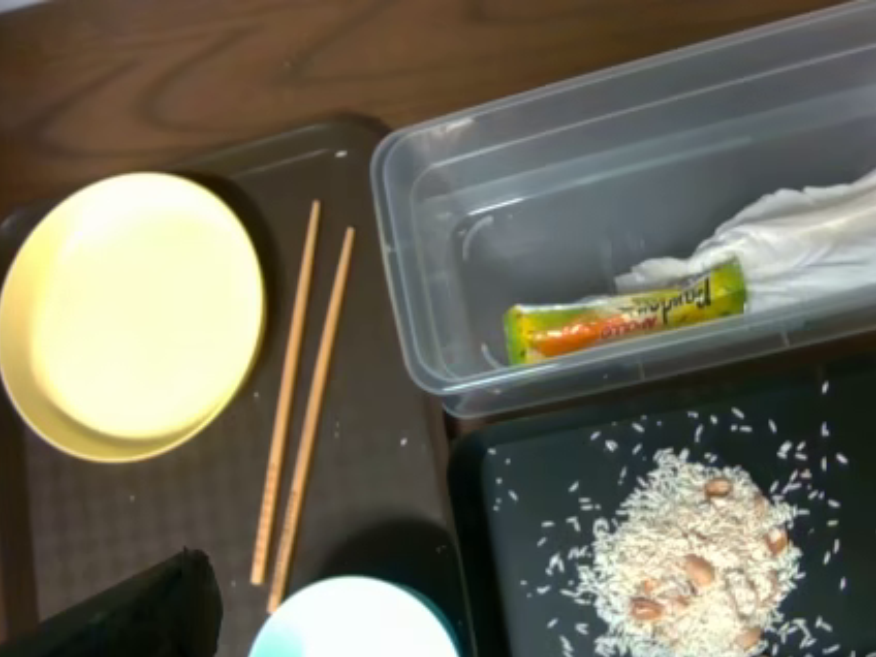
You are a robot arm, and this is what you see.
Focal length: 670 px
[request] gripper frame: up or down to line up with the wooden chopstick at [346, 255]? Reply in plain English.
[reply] For pointing at the wooden chopstick at [346, 255], the required vertical shift in the gripper's own frame is down.
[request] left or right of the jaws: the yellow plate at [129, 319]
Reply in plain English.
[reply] For alignment with the yellow plate at [129, 319], the direction of travel is left.
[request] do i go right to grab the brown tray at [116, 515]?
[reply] no
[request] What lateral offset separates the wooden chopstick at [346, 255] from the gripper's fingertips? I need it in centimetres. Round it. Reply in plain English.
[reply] Laterally, the wooden chopstick at [346, 255] lies away from the gripper tips by 12 centimetres left.
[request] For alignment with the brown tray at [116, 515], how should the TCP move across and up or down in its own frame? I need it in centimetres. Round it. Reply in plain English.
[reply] In the gripper's frame, pointing the fingers straight at the brown tray at [116, 515] calls for a shift of 27 centimetres left and 19 centimetres down.
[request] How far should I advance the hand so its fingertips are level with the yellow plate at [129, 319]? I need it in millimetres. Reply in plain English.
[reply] The remaining forward travel before the fingers are even with the yellow plate at [129, 319] is 339 millimetres.
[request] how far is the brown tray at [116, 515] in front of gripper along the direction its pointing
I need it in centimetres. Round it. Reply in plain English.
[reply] Ignoring sideways offset, the brown tray at [116, 515] is ahead of the fingertips along the gripper's pointing direction by 27 centimetres.
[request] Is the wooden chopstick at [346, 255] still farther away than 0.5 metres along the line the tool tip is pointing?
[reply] no
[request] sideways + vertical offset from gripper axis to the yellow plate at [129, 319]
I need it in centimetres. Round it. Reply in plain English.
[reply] Aligning the claw with the yellow plate at [129, 319] in the gripper's own frame takes 27 centimetres left and 8 centimetres down.
